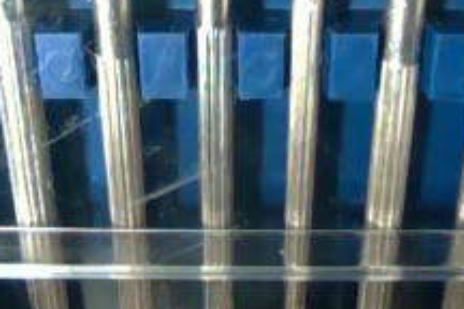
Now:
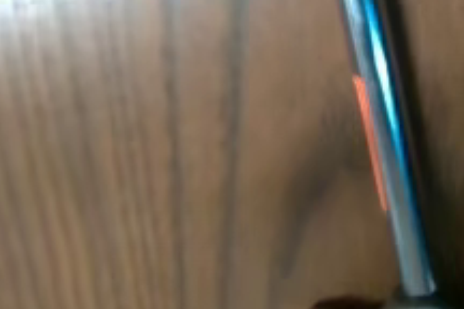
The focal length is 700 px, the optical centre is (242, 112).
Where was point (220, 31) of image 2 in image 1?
out of view
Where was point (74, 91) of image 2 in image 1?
out of view
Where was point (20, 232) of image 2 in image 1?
out of view
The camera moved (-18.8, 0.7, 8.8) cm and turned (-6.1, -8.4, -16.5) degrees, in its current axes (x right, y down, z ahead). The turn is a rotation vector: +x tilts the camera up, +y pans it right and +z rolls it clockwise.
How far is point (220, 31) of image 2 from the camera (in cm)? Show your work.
In image 1: out of view, so can't triangulate
Depth ≈ 16.2 cm
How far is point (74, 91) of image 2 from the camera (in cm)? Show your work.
In image 1: out of view, so can't triangulate
Depth ≈ 17.5 cm
